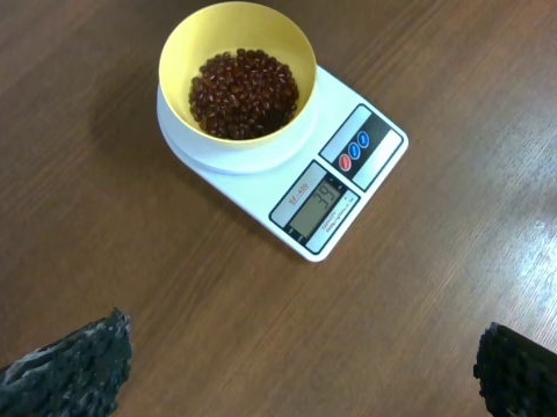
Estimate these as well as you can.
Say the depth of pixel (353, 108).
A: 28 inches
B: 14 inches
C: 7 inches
B
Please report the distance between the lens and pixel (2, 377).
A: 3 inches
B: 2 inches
A
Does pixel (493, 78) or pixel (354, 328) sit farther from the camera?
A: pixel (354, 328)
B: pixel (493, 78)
B
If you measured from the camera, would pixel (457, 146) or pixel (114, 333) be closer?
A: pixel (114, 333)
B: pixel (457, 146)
A
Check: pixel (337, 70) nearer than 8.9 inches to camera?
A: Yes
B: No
B
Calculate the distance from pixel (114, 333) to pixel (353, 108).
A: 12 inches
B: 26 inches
A
